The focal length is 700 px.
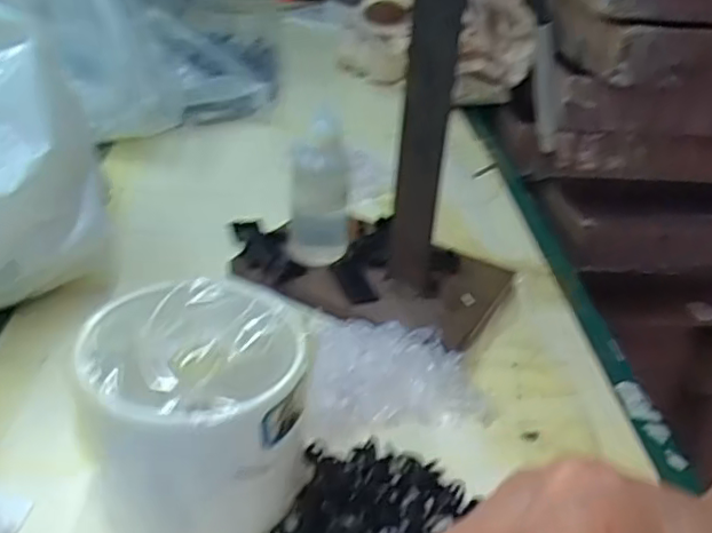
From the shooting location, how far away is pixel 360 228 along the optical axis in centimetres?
44.5

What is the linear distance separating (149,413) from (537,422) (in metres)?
0.196

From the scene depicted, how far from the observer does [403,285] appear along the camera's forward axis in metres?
0.407

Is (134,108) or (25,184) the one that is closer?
(25,184)

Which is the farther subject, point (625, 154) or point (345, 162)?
point (625, 154)

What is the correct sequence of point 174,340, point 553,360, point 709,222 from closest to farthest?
point 174,340, point 553,360, point 709,222

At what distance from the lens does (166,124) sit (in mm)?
602

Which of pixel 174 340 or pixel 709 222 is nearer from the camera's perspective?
pixel 174 340

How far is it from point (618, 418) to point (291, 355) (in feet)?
0.593

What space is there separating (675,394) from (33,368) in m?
0.654

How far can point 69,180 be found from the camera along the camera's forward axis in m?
0.353

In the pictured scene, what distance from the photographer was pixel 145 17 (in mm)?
605

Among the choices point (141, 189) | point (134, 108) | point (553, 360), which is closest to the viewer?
point (553, 360)

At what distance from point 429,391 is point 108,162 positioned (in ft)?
1.013

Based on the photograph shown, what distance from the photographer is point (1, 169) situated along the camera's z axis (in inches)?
12.57

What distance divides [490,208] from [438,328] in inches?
7.21

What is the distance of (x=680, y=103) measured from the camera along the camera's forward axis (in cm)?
64.3

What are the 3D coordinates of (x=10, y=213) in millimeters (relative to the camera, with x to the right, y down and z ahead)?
(-158, -24, 317)

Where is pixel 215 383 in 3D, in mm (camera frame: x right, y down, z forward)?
(-50, 42, 246)

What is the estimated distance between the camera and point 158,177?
1.752ft

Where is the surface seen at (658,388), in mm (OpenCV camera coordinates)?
(325, 131, 758)

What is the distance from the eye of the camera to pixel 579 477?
17.0 centimetres

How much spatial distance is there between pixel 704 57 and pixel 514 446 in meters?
0.452
